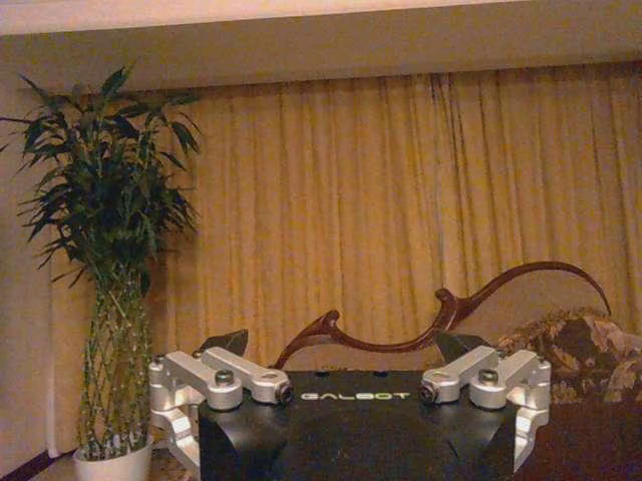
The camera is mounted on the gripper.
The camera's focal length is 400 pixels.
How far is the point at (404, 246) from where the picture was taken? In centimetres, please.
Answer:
251.3 centimetres
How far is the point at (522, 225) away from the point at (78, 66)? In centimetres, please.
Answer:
278.8 centimetres
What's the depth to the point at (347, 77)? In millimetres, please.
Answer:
2572 millimetres
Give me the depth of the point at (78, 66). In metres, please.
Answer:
2.167 metres
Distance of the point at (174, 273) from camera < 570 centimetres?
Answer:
yes
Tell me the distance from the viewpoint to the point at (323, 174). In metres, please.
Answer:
2.552 metres
